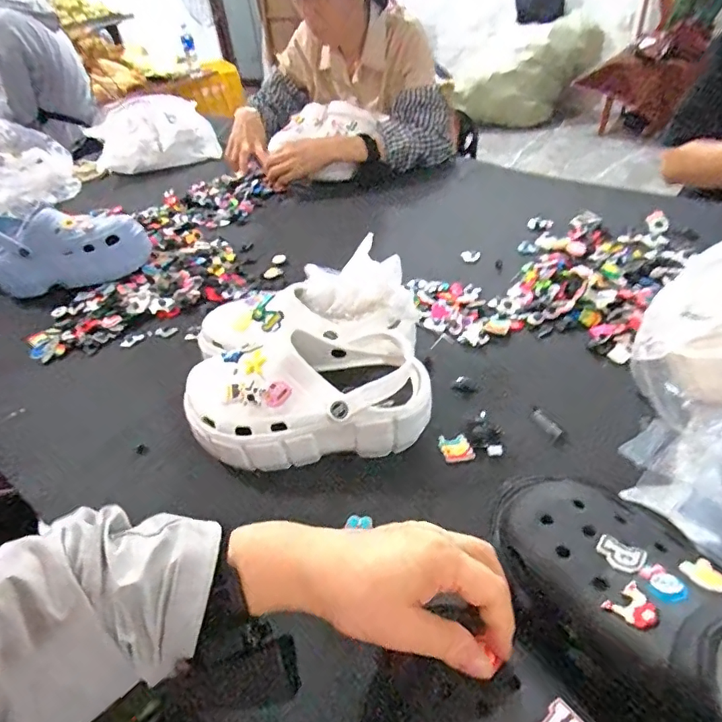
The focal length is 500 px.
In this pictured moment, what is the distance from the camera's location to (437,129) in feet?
3.427

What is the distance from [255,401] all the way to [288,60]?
1.078 metres

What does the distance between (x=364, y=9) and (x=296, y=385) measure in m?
0.972

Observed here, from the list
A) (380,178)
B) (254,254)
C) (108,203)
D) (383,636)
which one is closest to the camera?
(383,636)

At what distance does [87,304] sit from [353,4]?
81.2 centimetres

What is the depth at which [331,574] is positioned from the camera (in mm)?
272

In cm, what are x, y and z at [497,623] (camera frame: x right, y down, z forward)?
(7.5, 14.5, 28.1)

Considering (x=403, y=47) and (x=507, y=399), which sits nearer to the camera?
(x=507, y=399)

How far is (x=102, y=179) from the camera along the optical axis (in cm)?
122.5

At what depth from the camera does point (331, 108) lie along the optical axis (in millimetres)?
1031

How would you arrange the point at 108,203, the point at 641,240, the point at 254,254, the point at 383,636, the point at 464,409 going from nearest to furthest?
the point at 383,636 → the point at 464,409 → the point at 641,240 → the point at 254,254 → the point at 108,203

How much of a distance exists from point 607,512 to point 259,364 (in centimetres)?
30.9

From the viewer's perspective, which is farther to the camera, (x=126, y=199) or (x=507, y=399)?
(x=126, y=199)

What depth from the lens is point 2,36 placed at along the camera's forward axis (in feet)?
5.271

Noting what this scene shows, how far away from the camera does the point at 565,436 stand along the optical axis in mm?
492

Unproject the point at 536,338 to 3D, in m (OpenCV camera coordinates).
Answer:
(0.212, -0.027, 0.612)

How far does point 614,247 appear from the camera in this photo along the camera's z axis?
0.741m

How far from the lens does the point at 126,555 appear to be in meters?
0.261

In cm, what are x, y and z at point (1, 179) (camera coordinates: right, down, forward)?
(-80.0, -40.4, 110.4)

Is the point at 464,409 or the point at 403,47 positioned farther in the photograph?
the point at 403,47

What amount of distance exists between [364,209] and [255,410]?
62.6 centimetres

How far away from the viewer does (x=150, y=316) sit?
73.7cm

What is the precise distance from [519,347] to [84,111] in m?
2.058
